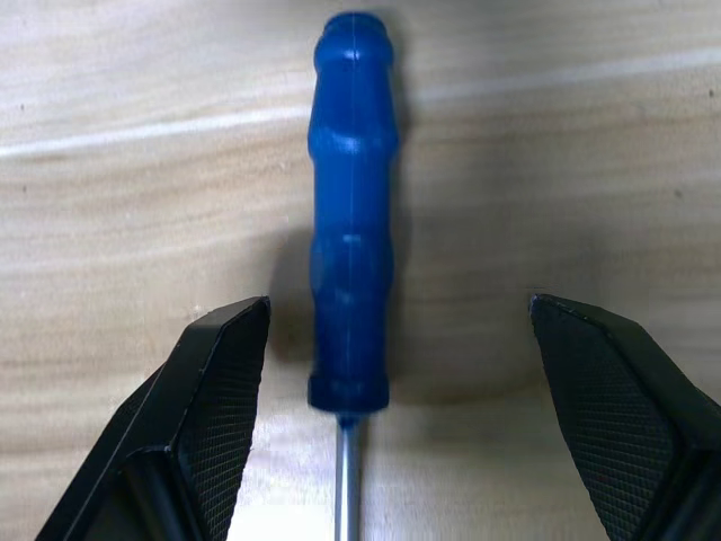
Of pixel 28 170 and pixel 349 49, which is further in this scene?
pixel 28 170

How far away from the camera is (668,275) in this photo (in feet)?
0.339

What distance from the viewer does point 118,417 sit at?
2.48 inches

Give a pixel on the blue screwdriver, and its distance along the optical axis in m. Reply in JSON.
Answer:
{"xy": [352, 215], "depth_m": 0.097}

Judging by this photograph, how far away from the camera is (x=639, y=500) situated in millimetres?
65

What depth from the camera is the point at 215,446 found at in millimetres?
70

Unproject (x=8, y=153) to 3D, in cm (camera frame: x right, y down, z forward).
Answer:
(-10.0, -3.4, 12.4)

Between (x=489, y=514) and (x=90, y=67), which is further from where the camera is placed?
(x=90, y=67)

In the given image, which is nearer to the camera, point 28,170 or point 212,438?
point 212,438

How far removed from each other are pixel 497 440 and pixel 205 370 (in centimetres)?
6.9

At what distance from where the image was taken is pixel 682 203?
10.5cm

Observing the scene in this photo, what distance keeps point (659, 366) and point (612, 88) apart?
0.247ft

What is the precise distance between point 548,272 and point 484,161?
0.031 m

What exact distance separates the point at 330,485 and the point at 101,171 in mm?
102

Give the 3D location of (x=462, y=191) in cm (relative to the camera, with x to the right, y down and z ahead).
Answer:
(2.5, -2.0, 10.9)

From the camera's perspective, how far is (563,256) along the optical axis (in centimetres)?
10.6

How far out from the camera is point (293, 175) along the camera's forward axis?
0.114m

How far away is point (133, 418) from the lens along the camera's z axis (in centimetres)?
6.2
